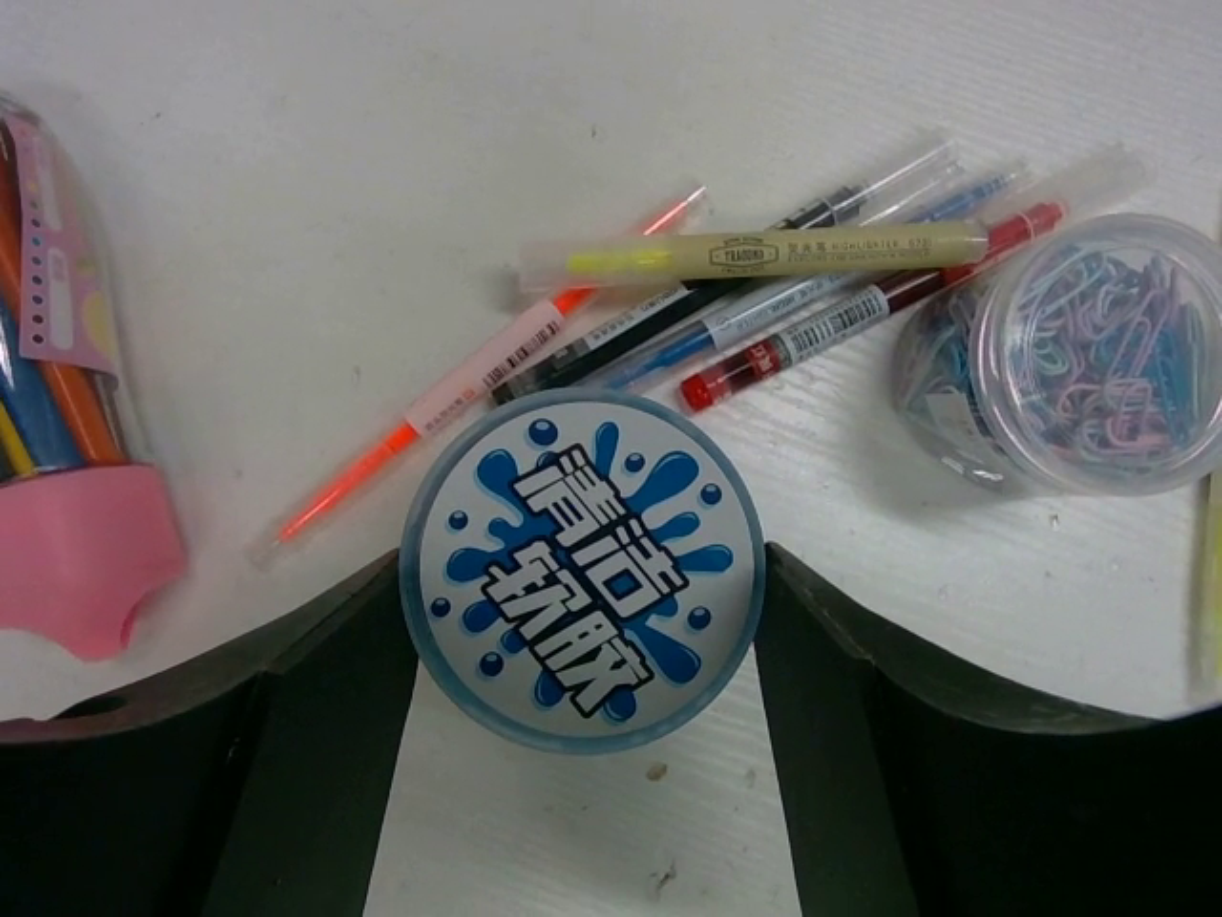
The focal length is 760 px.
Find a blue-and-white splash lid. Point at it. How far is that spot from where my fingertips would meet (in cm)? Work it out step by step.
Where the fingertips would meet: at (588, 561), depth ≈ 14.9 cm
Blue-and-white splash lid: at (583, 553), depth ≈ 13.1 cm
Ahead = object depth − fingertip depth = 13.1 − 14.9 = -1.8 cm
Right of the fingertips ≈ 0.0 cm
Down from the fingertips ≈ -0.4 cm
Distance = √(ahead² + right² + down²) = √((-1.8)² + 0.0² + (-0.4)²) = 1.8 cm
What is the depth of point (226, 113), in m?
0.208
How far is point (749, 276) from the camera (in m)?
0.196
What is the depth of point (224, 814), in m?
0.072
